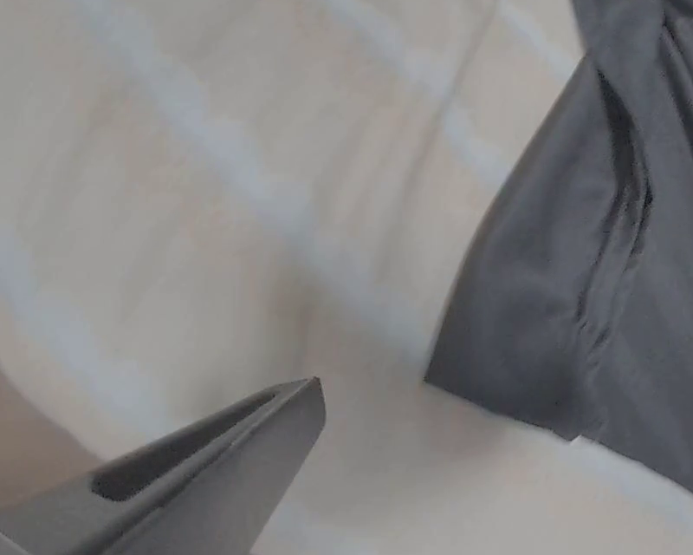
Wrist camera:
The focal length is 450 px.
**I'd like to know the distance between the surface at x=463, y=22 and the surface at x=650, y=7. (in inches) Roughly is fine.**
6 inches

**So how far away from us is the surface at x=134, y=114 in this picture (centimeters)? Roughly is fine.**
15 centimeters

